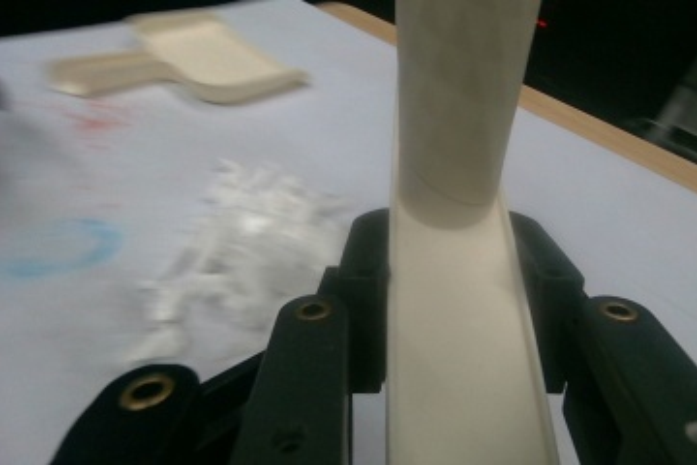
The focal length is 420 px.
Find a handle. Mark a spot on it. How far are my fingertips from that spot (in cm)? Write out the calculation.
Where the fingertips would meet: pixel (441, 256), depth: about 11.2 cm
Handle: pixel (84, 76), depth: about 33.5 cm
Forward = object depth - fingertip depth = 33.5 - 11.2 = 22.3 cm
Right of the fingertips: about -26.8 cm
Down from the fingertips: about -13.1 cm
Total distance = sqrt(forward^2 + right^2 + down^2) = sqrt(22.3^2 + (-26.8)^2 + (-13.1)^2) = 37.2 cm
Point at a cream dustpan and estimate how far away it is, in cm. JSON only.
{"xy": [196, 55], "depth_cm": 41.5}
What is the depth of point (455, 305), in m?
0.082
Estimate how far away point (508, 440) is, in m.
0.065
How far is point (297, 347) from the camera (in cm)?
6.3
